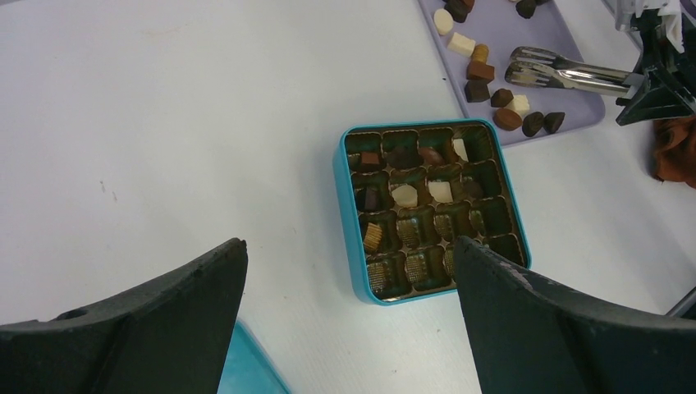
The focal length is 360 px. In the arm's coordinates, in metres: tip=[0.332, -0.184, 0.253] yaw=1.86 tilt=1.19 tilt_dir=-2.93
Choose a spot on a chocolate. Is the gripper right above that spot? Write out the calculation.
Chocolate: at (533, 123)
Spot straight below the gripper: (312, 281)
Error right in the image ≈ 0.284 m
Error up in the image ≈ 0.204 m
Image right, in the arm's axes = (cos(yaw), sin(yaw)) = (cos(1.86), sin(1.86)) = (-0.285, 0.958)
Image up, in the arm's axes = (-sin(yaw), cos(yaw)) = (-0.958, -0.285)
Move = error right · image right + error up · image up = 0.284 · (-0.285, 0.958) + 0.204 · (-0.958, -0.285) = (-0.276, 0.214) m
New position = tip + move = (0.332, -0.184) + (-0.276, 0.214) = (0.056, 0.030) m
Distance to move = √((-0.276)² + 0.214²) = 0.349 m
Lined up (within 0.02 m)? 0.349 ≥ 0.02, so no
